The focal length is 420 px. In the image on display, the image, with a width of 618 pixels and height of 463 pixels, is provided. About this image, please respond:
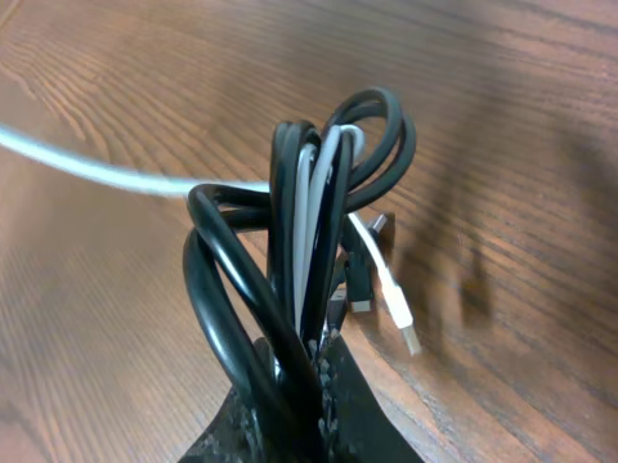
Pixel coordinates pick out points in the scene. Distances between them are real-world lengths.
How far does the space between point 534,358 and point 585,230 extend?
6.0 cm

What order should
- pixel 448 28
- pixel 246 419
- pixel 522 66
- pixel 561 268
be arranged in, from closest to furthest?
pixel 246 419
pixel 561 268
pixel 522 66
pixel 448 28

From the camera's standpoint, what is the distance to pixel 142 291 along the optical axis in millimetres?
294

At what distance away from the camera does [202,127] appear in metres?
0.330

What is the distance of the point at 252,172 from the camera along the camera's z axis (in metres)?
0.287

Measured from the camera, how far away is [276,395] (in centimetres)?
7.3

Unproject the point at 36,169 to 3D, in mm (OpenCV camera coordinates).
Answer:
(-292, -67, 431)

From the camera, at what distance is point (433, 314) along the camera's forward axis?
20.3 cm

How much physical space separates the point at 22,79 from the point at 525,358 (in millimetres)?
652

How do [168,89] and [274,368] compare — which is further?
[168,89]

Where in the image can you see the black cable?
[222, 275]

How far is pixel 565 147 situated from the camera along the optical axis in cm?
20.3

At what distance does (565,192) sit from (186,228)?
230 mm

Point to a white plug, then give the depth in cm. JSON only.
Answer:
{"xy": [395, 315], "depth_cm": 21.0}

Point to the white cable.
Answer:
(317, 184)

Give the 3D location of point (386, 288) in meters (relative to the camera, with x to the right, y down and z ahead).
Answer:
(0.040, 0.029, 0.216)

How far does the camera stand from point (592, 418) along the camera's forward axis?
6.44 inches

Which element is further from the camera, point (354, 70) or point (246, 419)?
point (354, 70)

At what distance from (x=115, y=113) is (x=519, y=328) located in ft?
1.268

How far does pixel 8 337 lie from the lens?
1.141 feet
